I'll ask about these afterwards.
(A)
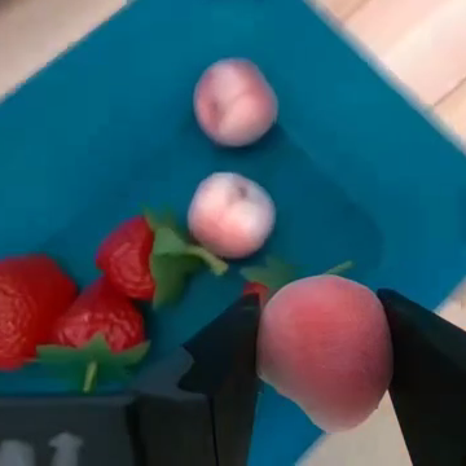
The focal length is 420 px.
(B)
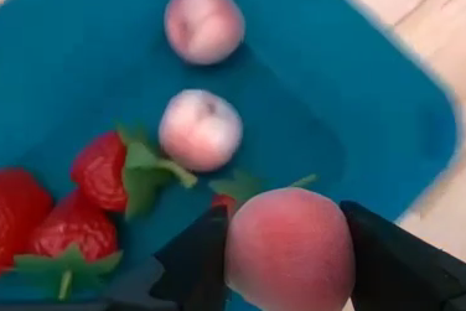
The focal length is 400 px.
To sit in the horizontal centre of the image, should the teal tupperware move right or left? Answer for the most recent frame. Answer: right
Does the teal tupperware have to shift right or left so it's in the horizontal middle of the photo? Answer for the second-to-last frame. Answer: right
